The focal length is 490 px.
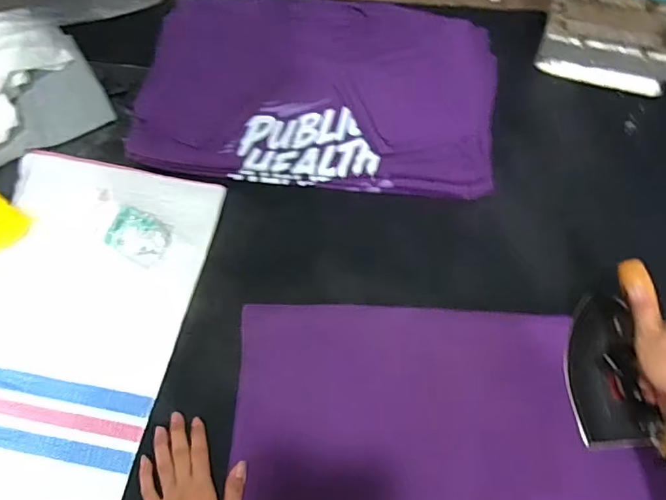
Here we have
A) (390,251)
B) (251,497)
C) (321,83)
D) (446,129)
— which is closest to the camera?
(251,497)

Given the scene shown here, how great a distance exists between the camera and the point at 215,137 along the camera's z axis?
0.788 metres

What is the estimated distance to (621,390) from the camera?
589 millimetres

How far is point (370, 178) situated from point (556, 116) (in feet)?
1.101

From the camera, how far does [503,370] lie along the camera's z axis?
0.610 meters

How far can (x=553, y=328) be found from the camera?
2.061 feet

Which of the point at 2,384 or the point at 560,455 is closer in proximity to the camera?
the point at 560,455

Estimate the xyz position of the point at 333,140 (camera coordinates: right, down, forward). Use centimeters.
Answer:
(0.2, -17.1, 78.4)

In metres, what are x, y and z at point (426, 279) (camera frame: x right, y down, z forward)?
(0.123, 0.039, 0.642)

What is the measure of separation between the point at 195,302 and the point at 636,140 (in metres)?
0.748

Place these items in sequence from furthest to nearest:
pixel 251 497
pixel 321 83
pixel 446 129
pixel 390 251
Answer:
pixel 321 83 > pixel 446 129 > pixel 390 251 > pixel 251 497

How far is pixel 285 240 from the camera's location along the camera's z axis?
2.344 ft

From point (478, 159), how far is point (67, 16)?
727 mm

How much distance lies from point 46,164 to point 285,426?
55.6 cm

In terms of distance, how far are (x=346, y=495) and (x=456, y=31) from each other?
709mm

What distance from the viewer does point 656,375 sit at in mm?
491

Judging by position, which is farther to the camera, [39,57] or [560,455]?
[39,57]

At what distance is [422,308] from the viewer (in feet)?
2.073

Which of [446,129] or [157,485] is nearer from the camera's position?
[157,485]

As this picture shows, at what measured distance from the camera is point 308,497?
1.802 feet

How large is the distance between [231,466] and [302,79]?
59.6 centimetres

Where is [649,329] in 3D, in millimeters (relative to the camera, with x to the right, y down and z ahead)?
(340, 85, 518)

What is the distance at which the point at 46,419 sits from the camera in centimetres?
66.9
